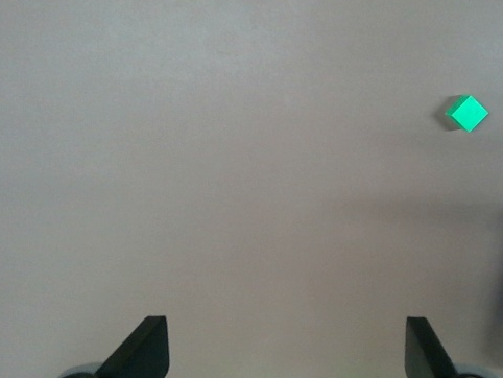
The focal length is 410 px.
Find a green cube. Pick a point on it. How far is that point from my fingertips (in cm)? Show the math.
Where the fingertips would meet: at (287, 343), depth ≈ 16.4 cm
Green cube: at (466, 114), depth ≈ 52.8 cm
Ahead = object depth − fingertip depth = 52.8 − 16.4 = 36.4 cm
Right of the fingertips ≈ 21.2 cm
Down from the fingertips ≈ -16.2 cm
Total distance = √(ahead² + right² + down²) = √(36.4² + 21.2² + (-16.2)²) = 45.1 cm
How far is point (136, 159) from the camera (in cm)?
59.1
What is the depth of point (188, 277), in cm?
63.7
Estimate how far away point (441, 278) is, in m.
0.619
